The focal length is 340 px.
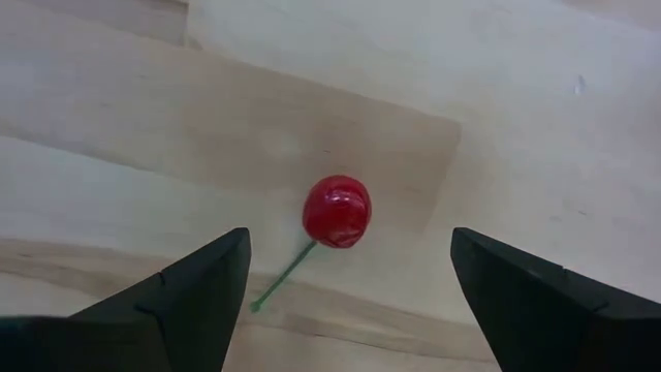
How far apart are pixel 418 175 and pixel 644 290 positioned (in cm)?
10.5

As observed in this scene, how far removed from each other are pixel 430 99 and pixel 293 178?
0.177 feet

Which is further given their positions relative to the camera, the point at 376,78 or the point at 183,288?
the point at 376,78

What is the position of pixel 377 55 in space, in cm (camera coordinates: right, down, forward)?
(1.6, -4.2, 11.0)

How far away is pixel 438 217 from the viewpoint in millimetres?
124

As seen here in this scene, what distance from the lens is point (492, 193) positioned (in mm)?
122

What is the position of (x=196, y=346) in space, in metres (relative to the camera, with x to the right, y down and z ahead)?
(-0.028, 0.034, 0.070)

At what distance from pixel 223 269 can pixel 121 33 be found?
0.276ft

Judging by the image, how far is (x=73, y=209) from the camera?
4.81 inches

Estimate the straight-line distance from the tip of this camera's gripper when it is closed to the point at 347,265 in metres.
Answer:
0.024

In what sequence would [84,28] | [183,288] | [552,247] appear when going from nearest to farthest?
[183,288] → [84,28] → [552,247]

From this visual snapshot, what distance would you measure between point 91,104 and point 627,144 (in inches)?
7.35

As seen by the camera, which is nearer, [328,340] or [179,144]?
[179,144]

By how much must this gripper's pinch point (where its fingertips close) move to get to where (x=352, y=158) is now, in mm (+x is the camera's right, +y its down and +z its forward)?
(-2, -27, 9)

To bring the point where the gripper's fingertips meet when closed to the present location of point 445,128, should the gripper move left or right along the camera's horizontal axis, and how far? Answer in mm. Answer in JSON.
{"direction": "right", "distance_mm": 30}

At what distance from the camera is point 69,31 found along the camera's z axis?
0.107 meters

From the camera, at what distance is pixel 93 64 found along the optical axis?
10.9 cm

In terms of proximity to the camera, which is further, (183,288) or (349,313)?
(349,313)

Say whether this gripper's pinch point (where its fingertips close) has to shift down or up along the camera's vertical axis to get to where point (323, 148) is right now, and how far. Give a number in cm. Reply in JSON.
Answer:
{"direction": "up", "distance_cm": 3.1}

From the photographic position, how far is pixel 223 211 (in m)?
0.123

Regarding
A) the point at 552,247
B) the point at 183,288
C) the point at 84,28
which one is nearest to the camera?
the point at 183,288

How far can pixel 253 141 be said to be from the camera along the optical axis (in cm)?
11.6

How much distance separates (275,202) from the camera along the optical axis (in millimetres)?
122

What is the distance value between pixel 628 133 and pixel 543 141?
30 millimetres

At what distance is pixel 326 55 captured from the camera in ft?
0.359

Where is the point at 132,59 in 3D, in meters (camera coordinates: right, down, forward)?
(-0.064, -0.041, 0.109)

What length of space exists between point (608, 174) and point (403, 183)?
75 millimetres
